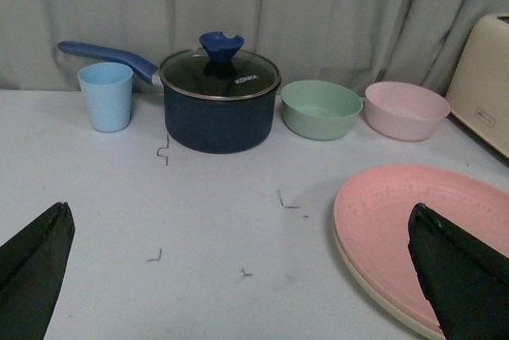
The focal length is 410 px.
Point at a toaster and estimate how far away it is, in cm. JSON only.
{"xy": [485, 95], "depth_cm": 58.4}
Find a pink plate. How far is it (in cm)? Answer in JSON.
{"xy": [375, 202], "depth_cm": 46.4}
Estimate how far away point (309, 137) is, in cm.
60.3
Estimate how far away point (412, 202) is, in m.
0.47
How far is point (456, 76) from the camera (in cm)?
64.3
